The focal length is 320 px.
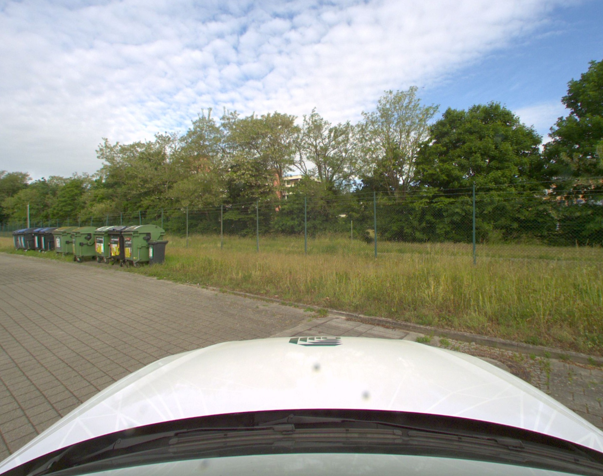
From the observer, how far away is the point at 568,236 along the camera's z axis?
732 inches

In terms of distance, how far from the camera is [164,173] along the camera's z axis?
4595 cm

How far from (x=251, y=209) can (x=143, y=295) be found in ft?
84.7

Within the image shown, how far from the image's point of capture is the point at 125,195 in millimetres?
48587

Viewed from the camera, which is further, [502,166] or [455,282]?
[502,166]

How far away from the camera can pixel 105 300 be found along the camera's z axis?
643cm

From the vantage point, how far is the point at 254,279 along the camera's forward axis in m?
7.52

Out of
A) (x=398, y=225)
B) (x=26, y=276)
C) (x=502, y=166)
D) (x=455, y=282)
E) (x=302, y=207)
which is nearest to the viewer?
(x=455, y=282)

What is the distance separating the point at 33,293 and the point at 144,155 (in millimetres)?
41576

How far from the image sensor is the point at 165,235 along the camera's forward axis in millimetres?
11153

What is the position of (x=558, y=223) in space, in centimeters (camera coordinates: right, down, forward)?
(1561, -91, 1866)

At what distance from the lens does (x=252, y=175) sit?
29.4 m

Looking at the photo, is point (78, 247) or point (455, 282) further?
point (78, 247)

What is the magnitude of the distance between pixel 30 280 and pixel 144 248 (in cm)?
290

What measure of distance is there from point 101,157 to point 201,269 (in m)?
48.7

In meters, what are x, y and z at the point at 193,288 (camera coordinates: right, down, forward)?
(-2.47, 1.14, 7.45)

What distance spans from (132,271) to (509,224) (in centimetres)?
2050

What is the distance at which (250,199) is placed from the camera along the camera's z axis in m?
33.5

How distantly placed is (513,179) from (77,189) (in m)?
73.3

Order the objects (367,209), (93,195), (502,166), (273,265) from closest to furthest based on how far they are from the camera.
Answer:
(273,265) → (502,166) → (367,209) → (93,195)

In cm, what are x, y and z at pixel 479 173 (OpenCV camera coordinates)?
(1337, -477, 2305)

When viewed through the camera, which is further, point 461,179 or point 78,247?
point 461,179

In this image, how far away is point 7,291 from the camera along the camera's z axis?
7.44m
